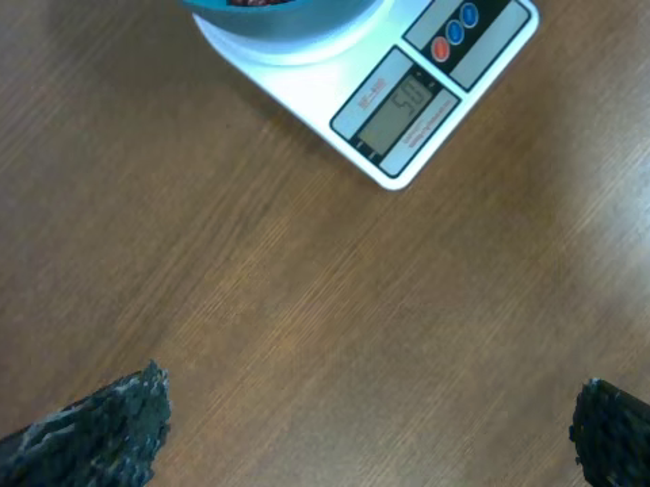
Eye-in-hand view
Is the scale at pixel <382, 83> less than 40 cm from the gripper's fingertips? Answer yes or no.
Yes
